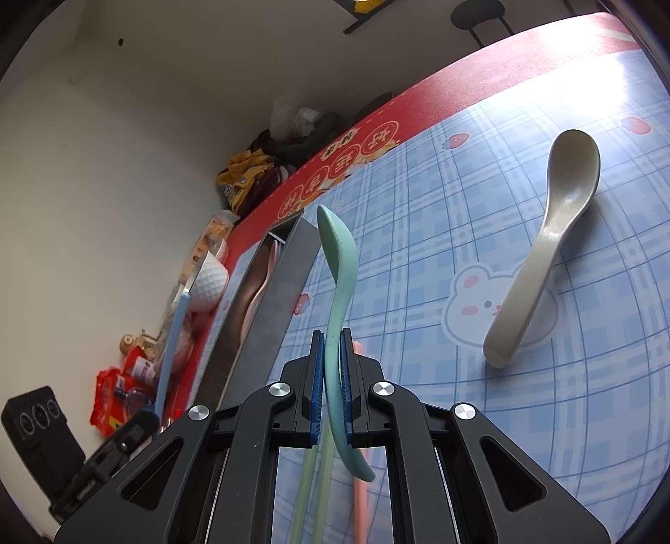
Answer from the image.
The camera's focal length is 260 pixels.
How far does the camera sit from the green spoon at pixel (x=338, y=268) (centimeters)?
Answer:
12.5 centimeters
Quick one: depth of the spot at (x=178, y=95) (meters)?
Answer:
0.937 meters
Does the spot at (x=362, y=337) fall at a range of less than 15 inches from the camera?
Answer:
yes
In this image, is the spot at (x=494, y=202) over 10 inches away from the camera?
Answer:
no
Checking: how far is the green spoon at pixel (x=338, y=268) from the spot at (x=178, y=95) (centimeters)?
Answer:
150.2 centimeters
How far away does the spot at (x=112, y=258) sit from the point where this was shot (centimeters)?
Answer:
65.7 centimeters
